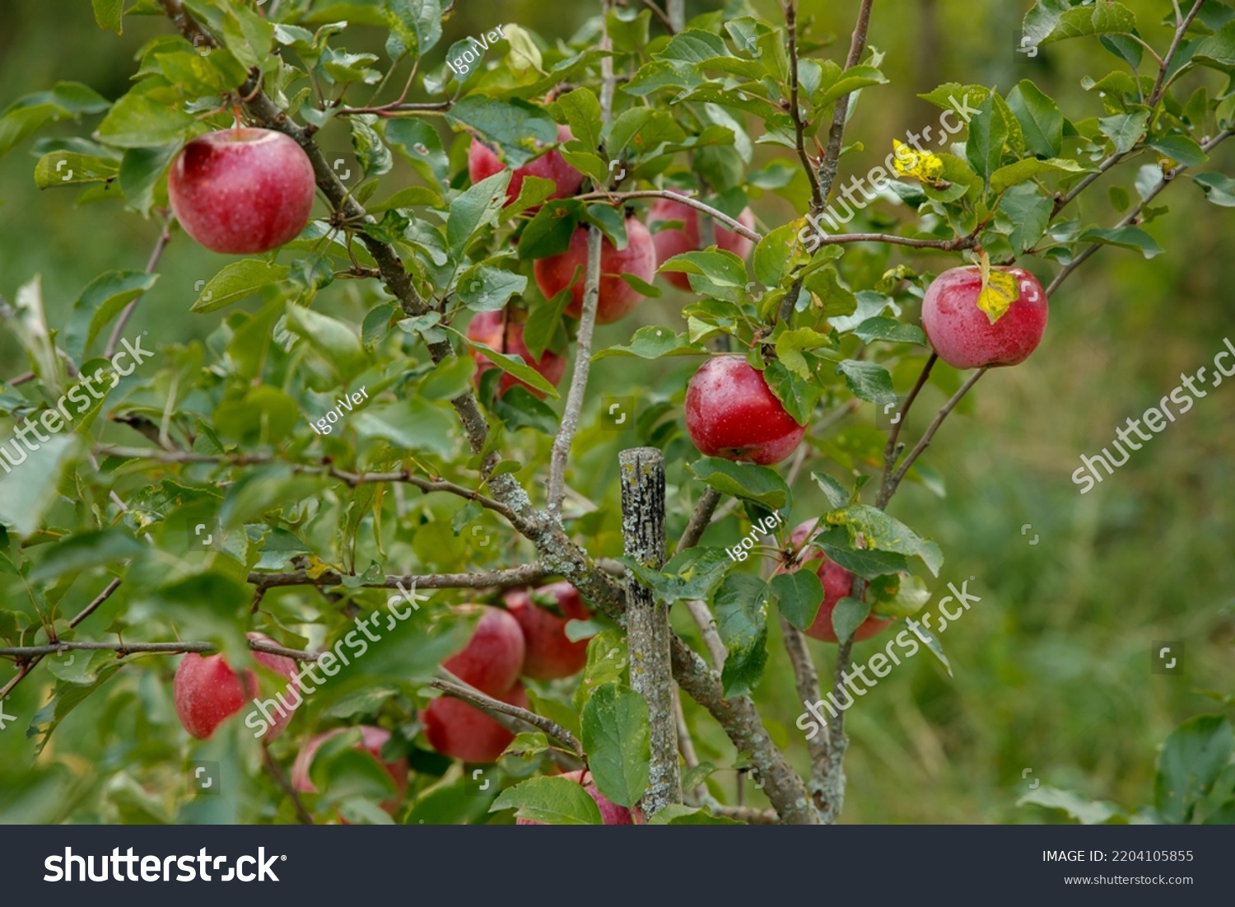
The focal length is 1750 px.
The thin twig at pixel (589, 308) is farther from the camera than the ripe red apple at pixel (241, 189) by 8.4in.
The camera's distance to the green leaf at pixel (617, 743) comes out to 36.5in.
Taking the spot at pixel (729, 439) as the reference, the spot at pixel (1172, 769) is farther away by 6.3in.
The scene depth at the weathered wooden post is 38.4in.
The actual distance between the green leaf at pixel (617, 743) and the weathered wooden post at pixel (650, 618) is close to 3.2in.
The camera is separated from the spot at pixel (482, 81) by 40.3in.
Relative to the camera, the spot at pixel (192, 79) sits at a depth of 32.9in.
